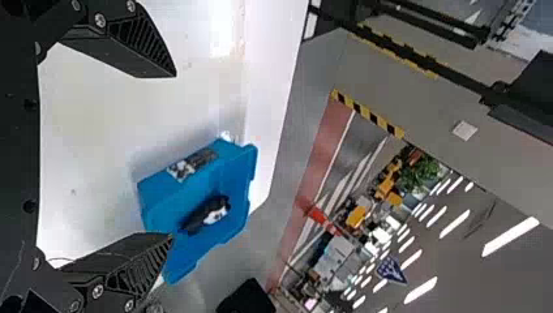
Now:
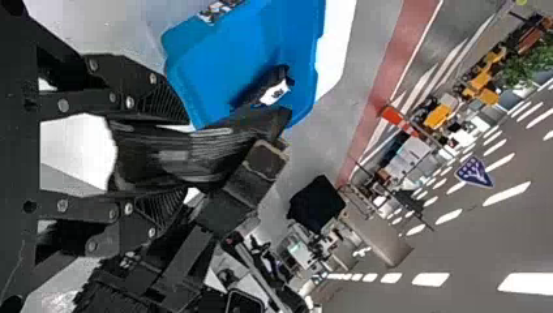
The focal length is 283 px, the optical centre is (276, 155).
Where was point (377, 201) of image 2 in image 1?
[308, 304]
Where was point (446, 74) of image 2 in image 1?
[360, 179]
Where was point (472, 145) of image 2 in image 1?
[389, 242]
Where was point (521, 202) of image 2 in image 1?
[433, 298]
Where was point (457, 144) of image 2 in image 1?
[376, 241]
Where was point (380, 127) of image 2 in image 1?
[306, 227]
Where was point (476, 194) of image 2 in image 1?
[397, 292]
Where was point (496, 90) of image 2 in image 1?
[400, 193]
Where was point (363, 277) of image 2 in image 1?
out of view
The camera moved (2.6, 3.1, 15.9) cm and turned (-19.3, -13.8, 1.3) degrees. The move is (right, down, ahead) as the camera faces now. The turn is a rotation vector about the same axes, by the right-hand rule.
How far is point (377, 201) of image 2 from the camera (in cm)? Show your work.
Match in image 1: (308, 304)
Lens distortion: small
Corrected for the turn = (308, 304) rotated by (19.3, 13.8, -1.3) degrees = (376, 200)
Parallax in x = 376 - 377 = -1 px, too small to triangulate
Depth by eye: about 833.8 cm
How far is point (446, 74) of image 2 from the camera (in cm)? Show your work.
Match in image 1: (360, 179)
Lens distortion: small
Corrected for the turn = (360, 179) rotated by (19.3, 13.8, -1.3) degrees = (446, 76)
Parallax in y = 76 - 74 = 2 px, too small to triangulate
Depth by eye: about 666.8 cm
